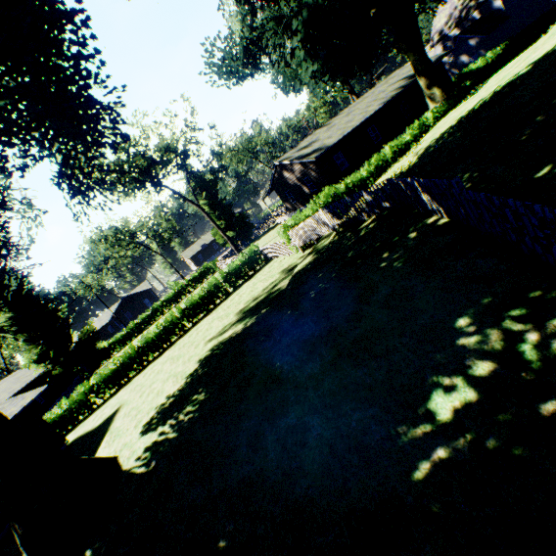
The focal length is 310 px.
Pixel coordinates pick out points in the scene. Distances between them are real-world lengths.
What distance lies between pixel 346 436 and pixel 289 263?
1598 centimetres

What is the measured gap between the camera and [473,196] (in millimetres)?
6367

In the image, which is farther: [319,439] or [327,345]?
[327,345]

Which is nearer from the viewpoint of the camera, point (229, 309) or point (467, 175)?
point (467, 175)

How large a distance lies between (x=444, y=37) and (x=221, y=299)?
5477cm

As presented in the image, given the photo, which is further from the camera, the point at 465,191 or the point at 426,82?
the point at 426,82

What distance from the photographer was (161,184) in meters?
34.8

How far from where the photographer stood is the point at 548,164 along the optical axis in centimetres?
718

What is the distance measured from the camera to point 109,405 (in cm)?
2053

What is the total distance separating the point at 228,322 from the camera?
18623 millimetres

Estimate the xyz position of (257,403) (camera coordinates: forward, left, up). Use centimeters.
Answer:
(882, 58, -361)

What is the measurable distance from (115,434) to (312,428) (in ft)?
41.0

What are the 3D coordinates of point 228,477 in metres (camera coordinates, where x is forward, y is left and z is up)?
(6.96, 1.13, -4.55)

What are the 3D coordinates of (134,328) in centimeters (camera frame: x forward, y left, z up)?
(4733, 2209, -785)

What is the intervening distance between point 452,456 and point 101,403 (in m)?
25.1

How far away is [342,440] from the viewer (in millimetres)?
5844

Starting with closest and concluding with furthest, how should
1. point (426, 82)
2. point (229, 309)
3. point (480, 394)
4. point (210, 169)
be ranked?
1. point (480, 394)
2. point (229, 309)
3. point (426, 82)
4. point (210, 169)

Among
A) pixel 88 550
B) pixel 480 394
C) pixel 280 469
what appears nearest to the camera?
pixel 480 394

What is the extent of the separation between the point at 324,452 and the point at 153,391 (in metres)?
13.6

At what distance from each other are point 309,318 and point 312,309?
1.79ft

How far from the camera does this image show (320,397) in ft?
23.6

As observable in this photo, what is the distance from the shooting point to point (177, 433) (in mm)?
10490

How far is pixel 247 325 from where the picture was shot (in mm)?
15740
